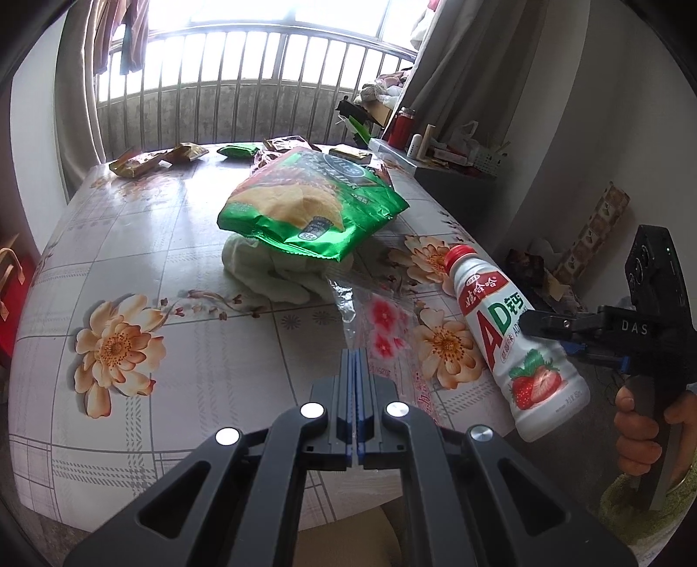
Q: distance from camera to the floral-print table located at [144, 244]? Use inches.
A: 8.6
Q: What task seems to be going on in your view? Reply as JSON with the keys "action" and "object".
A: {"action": "holding with a hand-held gripper", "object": "white bottle with a red cap"}
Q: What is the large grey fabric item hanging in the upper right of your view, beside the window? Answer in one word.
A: Curtain
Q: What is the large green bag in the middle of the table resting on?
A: The large green bag is resting on a soft-looking white item on the table.
